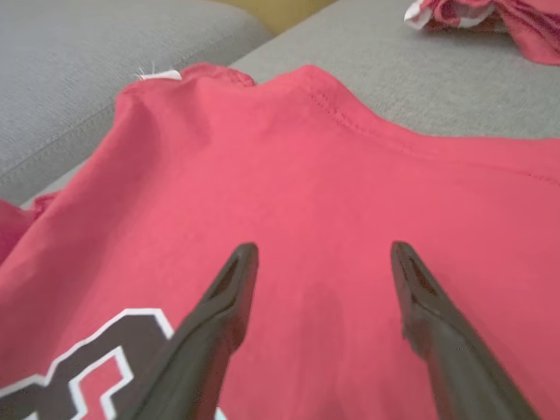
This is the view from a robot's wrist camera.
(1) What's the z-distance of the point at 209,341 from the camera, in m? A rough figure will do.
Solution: Close to 0.08 m.
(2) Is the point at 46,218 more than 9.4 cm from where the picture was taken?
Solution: yep
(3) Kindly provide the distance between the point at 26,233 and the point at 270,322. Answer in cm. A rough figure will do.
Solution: Best guess: 12 cm.
